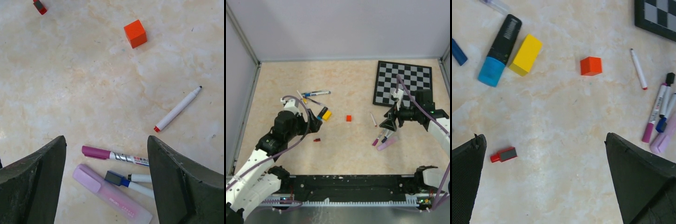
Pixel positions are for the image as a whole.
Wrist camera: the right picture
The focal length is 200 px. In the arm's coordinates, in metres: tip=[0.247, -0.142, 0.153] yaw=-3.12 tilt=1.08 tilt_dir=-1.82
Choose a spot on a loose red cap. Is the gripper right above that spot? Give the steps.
Loose red cap: pixel (503, 154)
Spot straight below the gripper: (501, 139)
Gap right in the picture ≈ 0.001 m
Gap up in the picture ≈ -0.020 m
Picture right, in the arm's axes = (cos(yaw), sin(yaw)) = (cos(-3.12), sin(-3.12)) = (-1.000, -0.022)
Picture up, in the arm's axes = (-sin(yaw), cos(yaw)) = (0.022, -1.000)
Move = gap right × picture right + gap up × picture up = 0.001 × (-1.000, -0.022) + (-0.020) × (0.022, -1.000) = (-0.001, 0.020) m
New position = tip + move = (0.247, -0.142) + (-0.001, 0.020) = (0.246, -0.122) m
Length of the move = √((-0.001)² + 0.020²) = 0.02002 m
Lined up (within 0.02 m)? 0.02002 ≥ 0.02, so no
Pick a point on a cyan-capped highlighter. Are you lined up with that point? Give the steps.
Cyan-capped highlighter: pixel (500, 50)
Spot straight below the gripper: (501, 139)
Gap right in the picture ≈ -0.012 m
Gap up in the picture ≈ 0.115 m
Picture right, in the arm's axes = (cos(yaw), sin(yaw)) = (cos(-3.12), sin(-3.12)) = (-1.000, -0.022)
Picture up, in the arm's axes = (-sin(yaw), cos(yaw)) = (0.022, -1.000)
Move = gap right × picture right + gap up × picture up = -0.012 × (-1.000, -0.022) + 0.115 × (0.022, -1.000) = (0.015, -0.115) m
New position = tip + move = (0.247, -0.142) + (0.015, -0.115) = (0.262, -0.257) m
Length of the move = √(0.015² + (-0.115)²) = 0.116 m
Lined up (within 0.02 m)? 0.116 ≥ 0.02, so no
